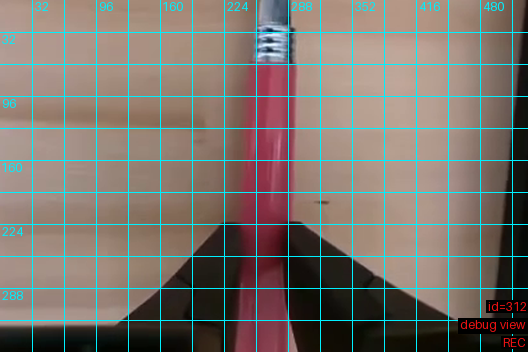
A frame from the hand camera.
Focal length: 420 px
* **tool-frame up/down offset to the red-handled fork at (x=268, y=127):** up by 3.1cm
